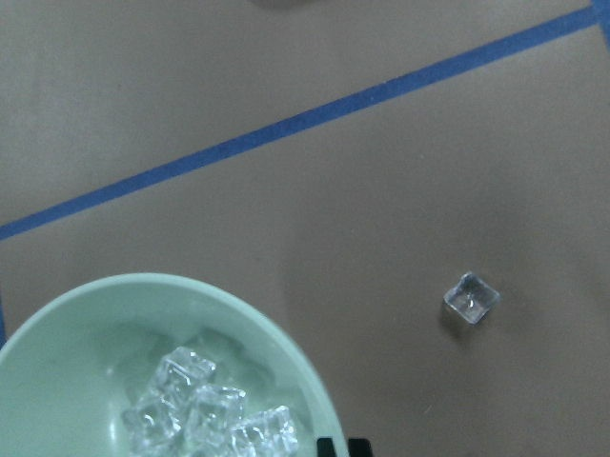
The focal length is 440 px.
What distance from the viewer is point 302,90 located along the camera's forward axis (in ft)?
0.816

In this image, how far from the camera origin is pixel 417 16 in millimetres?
232

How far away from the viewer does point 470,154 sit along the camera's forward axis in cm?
22.1

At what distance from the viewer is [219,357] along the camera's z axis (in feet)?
0.682

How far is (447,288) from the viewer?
0.725 ft

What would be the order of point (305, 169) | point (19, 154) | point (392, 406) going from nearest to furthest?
point (392, 406), point (305, 169), point (19, 154)

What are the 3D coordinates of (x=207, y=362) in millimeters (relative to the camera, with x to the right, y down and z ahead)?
(-46, 63, 207)

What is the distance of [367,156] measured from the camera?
0.774ft

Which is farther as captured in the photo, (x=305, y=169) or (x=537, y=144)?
(x=305, y=169)

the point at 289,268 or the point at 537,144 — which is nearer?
the point at 537,144

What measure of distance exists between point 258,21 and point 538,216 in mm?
187

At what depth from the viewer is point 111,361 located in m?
0.203

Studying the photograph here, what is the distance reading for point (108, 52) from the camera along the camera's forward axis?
291 mm

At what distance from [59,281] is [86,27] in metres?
0.172

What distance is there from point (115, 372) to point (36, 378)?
0.032 m

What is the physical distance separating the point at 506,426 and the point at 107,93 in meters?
0.301

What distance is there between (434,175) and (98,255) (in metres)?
0.212

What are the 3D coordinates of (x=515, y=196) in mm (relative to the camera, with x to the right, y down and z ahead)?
(102, -15, 214)

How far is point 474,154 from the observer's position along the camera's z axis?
0.724 ft

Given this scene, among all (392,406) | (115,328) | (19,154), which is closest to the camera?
(115,328)

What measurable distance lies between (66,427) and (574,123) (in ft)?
0.897

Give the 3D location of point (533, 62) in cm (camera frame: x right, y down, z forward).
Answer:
(11.1, -8.1, 21.5)

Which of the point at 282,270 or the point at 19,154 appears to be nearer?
the point at 282,270
